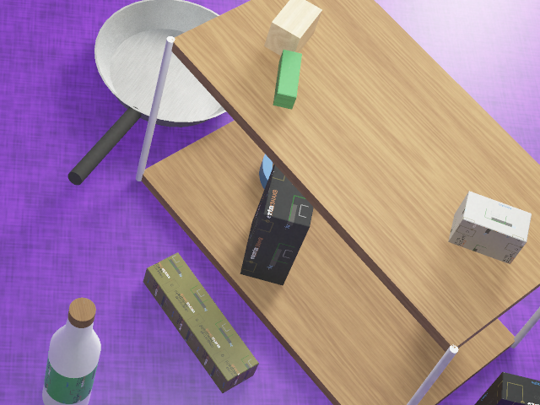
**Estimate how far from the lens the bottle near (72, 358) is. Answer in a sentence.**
The z-distance from the camera to the bottle near (72, 358) is 1.42m.

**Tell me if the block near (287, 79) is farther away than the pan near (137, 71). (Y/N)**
N

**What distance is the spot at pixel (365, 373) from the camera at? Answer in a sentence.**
The distance between the lens and the spot at pixel (365, 373) is 1.65m.

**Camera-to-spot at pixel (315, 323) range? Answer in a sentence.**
The camera is separated from the spot at pixel (315, 323) by 1.68m.

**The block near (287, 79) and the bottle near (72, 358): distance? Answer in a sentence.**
The real-world distance between the block near (287, 79) and the bottle near (72, 358) is approximately 0.42m.

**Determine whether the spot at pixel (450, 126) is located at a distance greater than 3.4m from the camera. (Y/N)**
N

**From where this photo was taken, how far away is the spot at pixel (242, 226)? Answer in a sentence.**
The z-distance from the camera to the spot at pixel (242, 226) is 1.74m.

